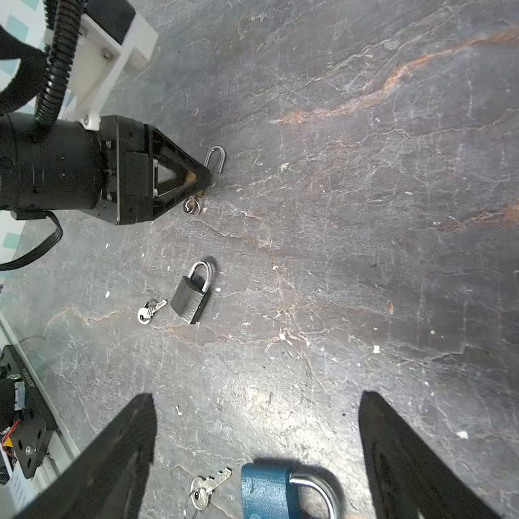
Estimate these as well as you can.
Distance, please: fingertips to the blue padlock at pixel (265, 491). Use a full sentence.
Measured at the fingertips, my distance to the blue padlock at pixel (265, 491) is 12.7 cm.

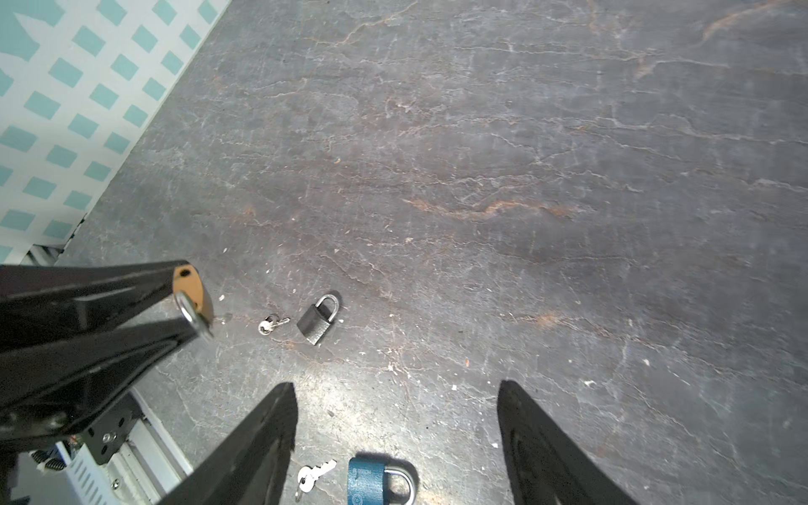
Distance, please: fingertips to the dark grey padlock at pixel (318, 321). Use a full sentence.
Measured at the fingertips, my distance to the dark grey padlock at pixel (318, 321) is 23.2 cm.

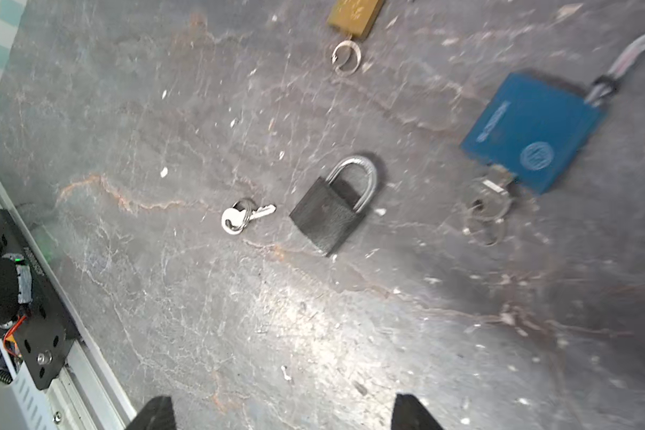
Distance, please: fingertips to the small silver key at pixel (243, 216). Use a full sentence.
Measured at the fingertips, my distance to the small silver key at pixel (243, 216) is 14.7 cm.

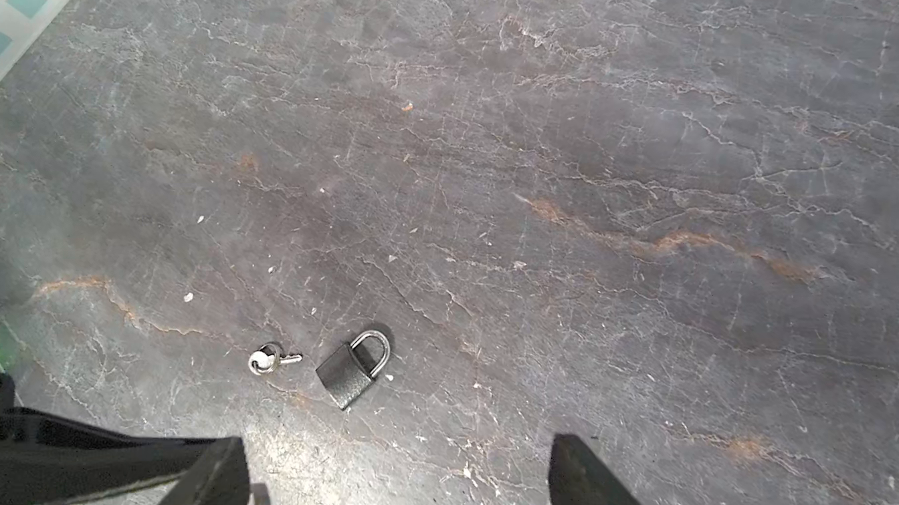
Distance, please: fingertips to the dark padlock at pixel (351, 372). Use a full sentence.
Measured at the fingertips, my distance to the dark padlock at pixel (351, 372) is 21.1 cm.

